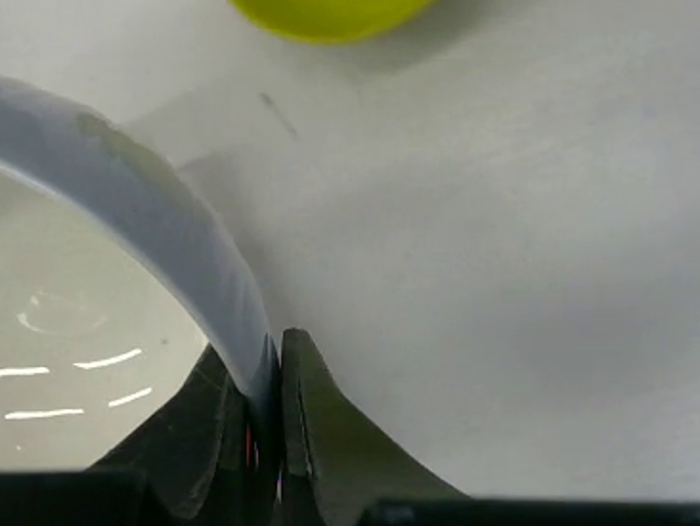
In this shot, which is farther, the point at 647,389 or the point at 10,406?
the point at 647,389

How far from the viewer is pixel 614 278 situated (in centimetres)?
30.0

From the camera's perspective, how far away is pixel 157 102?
1.173ft

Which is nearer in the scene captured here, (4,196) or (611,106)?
(4,196)

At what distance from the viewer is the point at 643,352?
0.981ft

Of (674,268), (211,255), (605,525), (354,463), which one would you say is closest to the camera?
(605,525)

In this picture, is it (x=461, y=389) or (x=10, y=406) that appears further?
(x=461, y=389)

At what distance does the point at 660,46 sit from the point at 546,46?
41mm

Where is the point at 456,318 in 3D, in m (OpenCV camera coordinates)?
(0.043, 0.023, 0.320)

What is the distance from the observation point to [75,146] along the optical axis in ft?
0.335

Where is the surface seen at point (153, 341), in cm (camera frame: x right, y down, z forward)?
(-4.3, 1.7, 16.2)

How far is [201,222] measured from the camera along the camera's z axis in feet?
0.379

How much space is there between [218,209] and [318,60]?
0.082m

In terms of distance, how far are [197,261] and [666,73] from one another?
239 mm

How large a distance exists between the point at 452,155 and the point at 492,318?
0.225 ft

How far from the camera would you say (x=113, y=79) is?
364mm

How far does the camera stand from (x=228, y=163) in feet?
1.140

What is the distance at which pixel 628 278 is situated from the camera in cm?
29.9

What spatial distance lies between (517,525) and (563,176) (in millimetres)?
283

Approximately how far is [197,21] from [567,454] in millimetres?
250

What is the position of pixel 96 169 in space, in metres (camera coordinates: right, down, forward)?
(-0.035, -0.013, 0.101)

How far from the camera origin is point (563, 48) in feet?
0.985

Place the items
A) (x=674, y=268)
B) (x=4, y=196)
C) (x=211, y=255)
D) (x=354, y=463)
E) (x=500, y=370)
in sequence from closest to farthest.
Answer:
(x=354, y=463)
(x=211, y=255)
(x=4, y=196)
(x=674, y=268)
(x=500, y=370)
